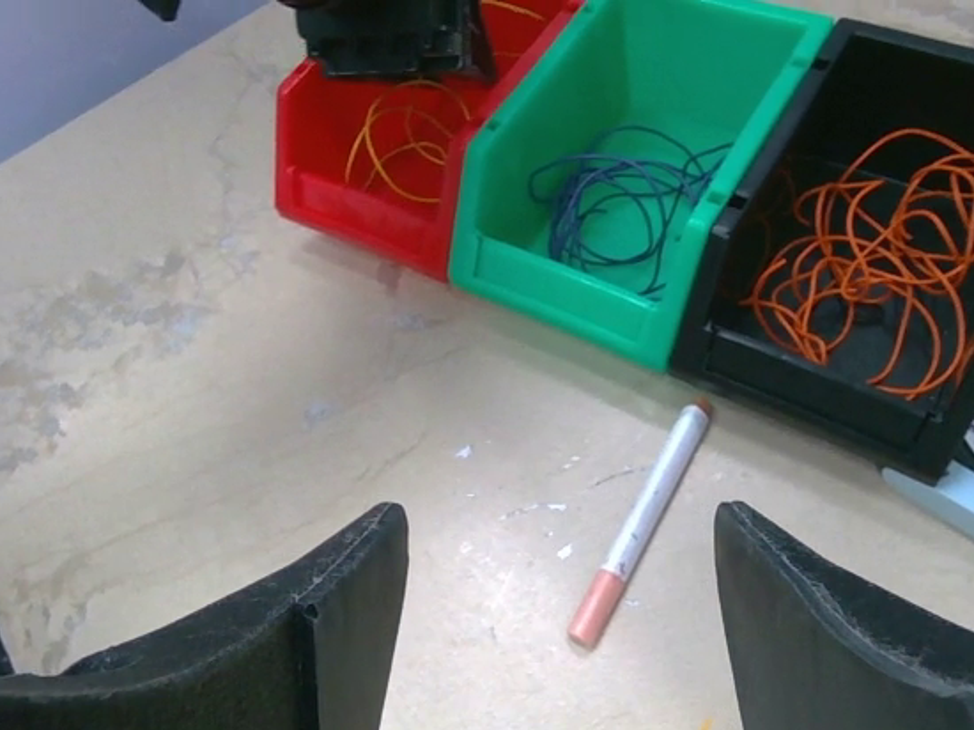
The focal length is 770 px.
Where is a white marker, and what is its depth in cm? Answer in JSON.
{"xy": [592, 619], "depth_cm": 31.8}
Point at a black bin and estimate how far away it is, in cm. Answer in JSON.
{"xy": [893, 80], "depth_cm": 35.6}
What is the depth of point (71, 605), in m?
0.366
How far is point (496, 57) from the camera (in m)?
0.470
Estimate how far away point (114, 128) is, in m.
0.528
